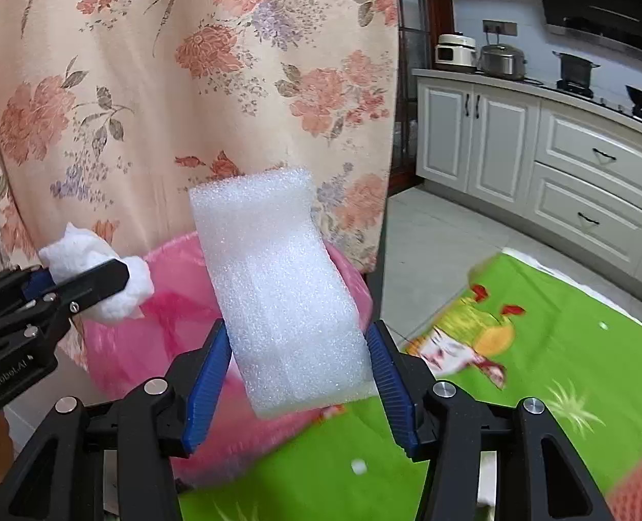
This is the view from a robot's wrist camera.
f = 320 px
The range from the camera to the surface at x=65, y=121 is 23.4 cm.
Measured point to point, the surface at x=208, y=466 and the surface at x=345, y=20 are 59.9 cm apart.
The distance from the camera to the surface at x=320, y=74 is 42.5 cm.
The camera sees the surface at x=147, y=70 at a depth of 29.2 cm.
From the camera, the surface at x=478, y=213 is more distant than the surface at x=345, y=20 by 131.1 cm.
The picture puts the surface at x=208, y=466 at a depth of 18.5 cm.
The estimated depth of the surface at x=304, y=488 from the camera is 18.8 cm.
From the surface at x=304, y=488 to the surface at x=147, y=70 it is 46.0 cm.
